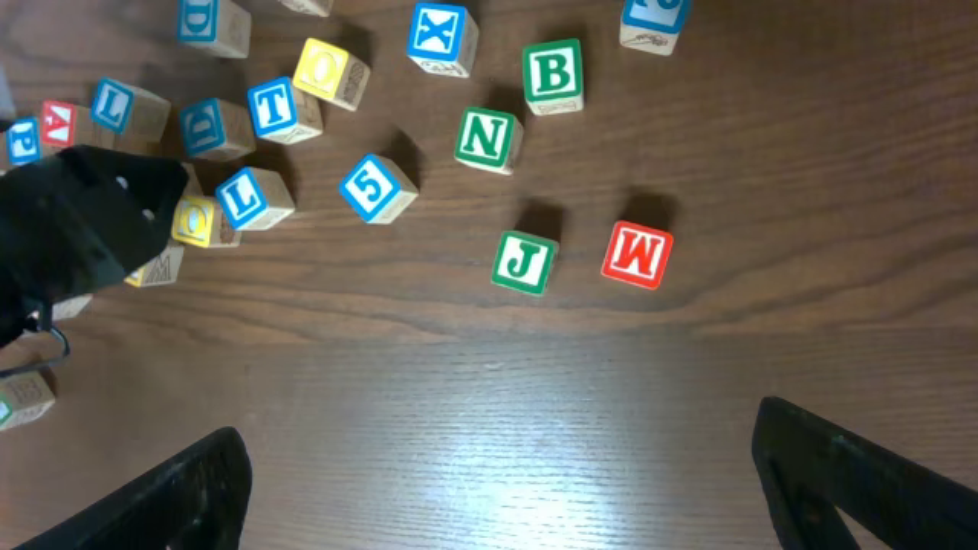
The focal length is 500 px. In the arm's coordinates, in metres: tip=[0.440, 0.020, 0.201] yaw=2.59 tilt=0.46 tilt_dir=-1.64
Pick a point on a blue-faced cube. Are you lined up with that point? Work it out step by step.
Blue-faced cube: pixel (378, 190)
Spot straight below the gripper: (565, 323)
Error right in the picture: about -0.105 m
Error up in the picture: about 0.079 m
Picture right, in the arm's axes = (cos(yaw), sin(yaw)) = (cos(2.59), sin(2.59)) = (-0.852, 0.524)
Picture up, in the arm's axes = (-sin(yaw), cos(yaw)) = (-0.524, -0.852)
Move = error right * picture right + error up * picture up = -0.105 * (-0.852, 0.524) + 0.079 * (-0.524, -0.852) = (0.048, -0.122) m
Target = tip + move = (0.440, 0.020) + (0.048, -0.122) = (0.488, -0.102) m
Length of the move = sqrt(0.048^2 + (-0.122)^2) = 0.131 m
Lined up (within 0.02 m)? 0.131 >= 0.02, so no
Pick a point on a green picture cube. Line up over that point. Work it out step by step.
Green picture cube: pixel (527, 252)
Spot straight below the gripper: (565, 323)
Error right in the picture: about -0.018 m
Error up in the picture: about 0.042 m
Picture right, in the arm's axes = (cos(yaw), sin(yaw)) = (cos(2.59), sin(2.59)) = (-0.852, 0.524)
Picture up, in the arm's axes = (-sin(yaw), cos(yaw)) = (-0.524, -0.852)
Move = error right * picture right + error up * picture up = -0.018 * (-0.852, 0.524) + 0.042 * (-0.524, -0.852) = (-0.007, -0.045) m
Target = tip + move = (0.440, 0.020) + (-0.007, -0.045) = (0.433, -0.025) m
Length of the move = sqrt((-0.007)^2 + (-0.045)^2) = 0.046 m
Lined up to begin with (within 0.02 m)? 0.046 >= 0.02, so no
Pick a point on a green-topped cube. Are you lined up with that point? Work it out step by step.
Green-topped cube: pixel (491, 132)
Spot straight below the gripper: (565, 323)
Error right in the picture: about -0.038 m
Error up in the picture: about 0.107 m
Picture right, in the arm's axes = (cos(yaw), sin(yaw)) = (cos(2.59), sin(2.59)) = (-0.852, 0.524)
Picture up, in the arm's axes = (-sin(yaw), cos(yaw)) = (-0.524, -0.852)
Move = error right * picture right + error up * picture up = -0.038 * (-0.852, 0.524) + 0.107 * (-0.524, -0.852) = (-0.024, -0.111) m
Target = tip + move = (0.440, 0.020) + (-0.024, -0.111) = (0.416, -0.091) m
Length of the move = sqrt((-0.024)^2 + (-0.111)^2) = 0.114 m
Lined up (within 0.02 m)? 0.114 >= 0.02, so no
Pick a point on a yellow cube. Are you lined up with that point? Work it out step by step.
Yellow cube: pixel (330, 77)
Spot straight below the gripper: (565, 323)
Error right in the picture: about -0.134 m
Error up in the picture: about 0.145 m
Picture right, in the arm's axes = (cos(yaw), sin(yaw)) = (cos(2.59), sin(2.59)) = (-0.852, 0.524)
Picture up, in the arm's axes = (-sin(yaw), cos(yaw)) = (-0.524, -0.852)
Move = error right * picture right + error up * picture up = -0.134 * (-0.852, 0.524) + 0.145 * (-0.524, -0.852) = (0.038, -0.194) m
Target = tip + move = (0.440, 0.020) + (0.038, -0.194) = (0.478, -0.174) m
Length of the move = sqrt(0.038^2 + (-0.194)^2) = 0.198 m
Lined up (within 0.02 m)? 0.198 >= 0.02, so no
